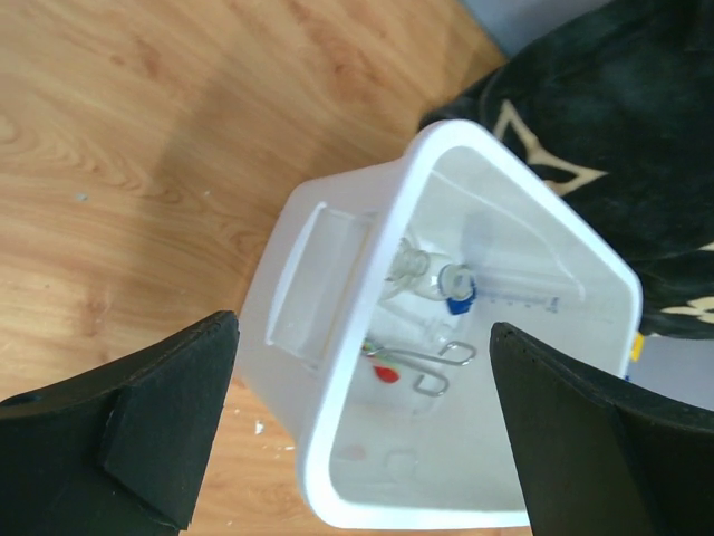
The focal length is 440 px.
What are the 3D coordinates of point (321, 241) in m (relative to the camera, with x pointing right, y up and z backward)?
(-0.023, 0.017, -0.239)

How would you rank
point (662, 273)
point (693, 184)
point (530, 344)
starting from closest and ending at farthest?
1. point (530, 344)
2. point (693, 184)
3. point (662, 273)

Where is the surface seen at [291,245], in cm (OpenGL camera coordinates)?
(-5.4, 2.0, -32.8)

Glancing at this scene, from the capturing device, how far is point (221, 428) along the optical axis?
1.202 feet

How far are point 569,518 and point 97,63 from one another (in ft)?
1.140

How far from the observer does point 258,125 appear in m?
0.354

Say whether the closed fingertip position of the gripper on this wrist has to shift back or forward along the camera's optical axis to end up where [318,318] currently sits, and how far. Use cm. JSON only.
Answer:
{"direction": "forward", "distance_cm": 8.2}

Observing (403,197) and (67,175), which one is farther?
(67,175)

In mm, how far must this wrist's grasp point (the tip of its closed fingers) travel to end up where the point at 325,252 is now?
96

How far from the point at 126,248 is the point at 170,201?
45mm

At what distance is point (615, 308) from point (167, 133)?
421 mm

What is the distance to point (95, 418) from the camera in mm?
72

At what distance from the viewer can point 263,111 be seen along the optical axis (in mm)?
355

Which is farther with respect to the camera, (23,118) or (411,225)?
(411,225)

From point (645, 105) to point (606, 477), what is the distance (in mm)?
390

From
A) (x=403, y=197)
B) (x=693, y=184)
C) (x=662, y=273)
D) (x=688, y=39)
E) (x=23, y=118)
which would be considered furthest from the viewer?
(x=662, y=273)

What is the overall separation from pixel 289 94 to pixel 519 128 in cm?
24.0

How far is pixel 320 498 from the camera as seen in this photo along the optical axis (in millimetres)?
211

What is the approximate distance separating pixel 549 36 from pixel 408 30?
0.133m

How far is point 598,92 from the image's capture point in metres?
0.386

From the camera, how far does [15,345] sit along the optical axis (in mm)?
276

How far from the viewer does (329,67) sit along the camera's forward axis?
0.385m

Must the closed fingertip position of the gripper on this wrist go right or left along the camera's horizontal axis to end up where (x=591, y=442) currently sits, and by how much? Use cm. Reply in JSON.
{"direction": "right", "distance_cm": 4.4}

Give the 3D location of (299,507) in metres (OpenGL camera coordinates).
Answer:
(-0.063, -0.231, -0.424)

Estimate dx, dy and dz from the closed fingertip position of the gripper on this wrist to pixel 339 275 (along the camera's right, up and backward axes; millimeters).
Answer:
(-12, 17, -84)

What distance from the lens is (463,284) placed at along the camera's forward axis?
1.329 feet

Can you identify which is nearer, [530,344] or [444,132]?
[530,344]
